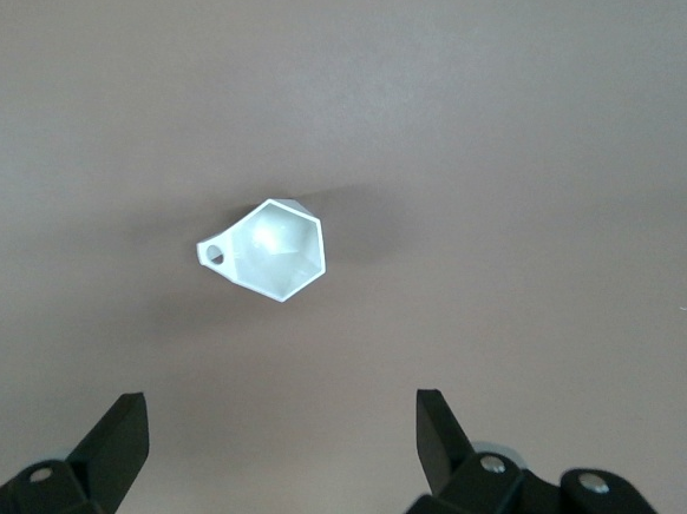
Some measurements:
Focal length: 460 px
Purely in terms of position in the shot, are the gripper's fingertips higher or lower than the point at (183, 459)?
higher
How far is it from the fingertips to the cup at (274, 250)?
~12.3 in
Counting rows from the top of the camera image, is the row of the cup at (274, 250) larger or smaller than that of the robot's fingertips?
smaller
